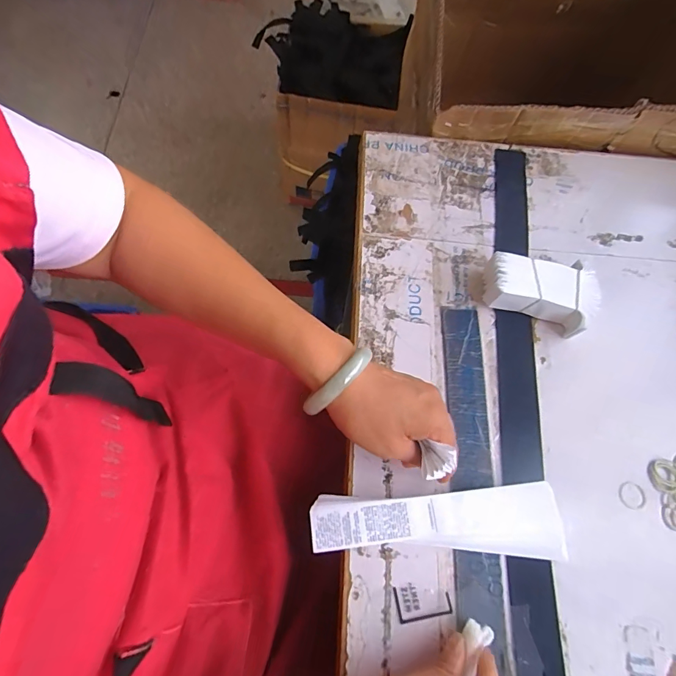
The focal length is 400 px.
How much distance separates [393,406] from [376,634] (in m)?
0.184

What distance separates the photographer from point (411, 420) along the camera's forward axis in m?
0.299

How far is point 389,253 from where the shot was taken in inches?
17.59

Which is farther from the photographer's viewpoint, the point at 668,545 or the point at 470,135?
the point at 470,135

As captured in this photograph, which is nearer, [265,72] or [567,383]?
[567,383]

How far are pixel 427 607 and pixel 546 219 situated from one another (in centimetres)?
42.5

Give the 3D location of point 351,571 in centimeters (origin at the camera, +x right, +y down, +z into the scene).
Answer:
(1.1, 19.2, 33.2)

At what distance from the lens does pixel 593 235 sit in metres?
0.472

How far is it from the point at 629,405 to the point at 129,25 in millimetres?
2129

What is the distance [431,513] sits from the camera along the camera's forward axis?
1.079 feet

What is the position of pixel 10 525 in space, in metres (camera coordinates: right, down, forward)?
(-0.145, 0.083, 0.178)

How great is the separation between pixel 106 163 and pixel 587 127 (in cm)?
52.0

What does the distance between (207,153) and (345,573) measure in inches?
57.64

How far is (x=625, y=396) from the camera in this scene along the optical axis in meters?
0.402

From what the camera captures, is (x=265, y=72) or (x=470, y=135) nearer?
(x=470, y=135)

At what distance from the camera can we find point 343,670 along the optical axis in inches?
12.07

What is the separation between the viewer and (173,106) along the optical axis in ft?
4.893

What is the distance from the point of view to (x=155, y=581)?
283 mm

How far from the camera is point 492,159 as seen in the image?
507 mm

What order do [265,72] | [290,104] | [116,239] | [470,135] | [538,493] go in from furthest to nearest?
[265,72] > [290,104] > [470,135] > [538,493] > [116,239]

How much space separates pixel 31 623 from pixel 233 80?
1.742m

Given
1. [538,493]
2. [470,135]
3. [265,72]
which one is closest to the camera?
[538,493]

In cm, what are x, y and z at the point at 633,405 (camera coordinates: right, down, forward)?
(29.1, 6.6, 39.8)
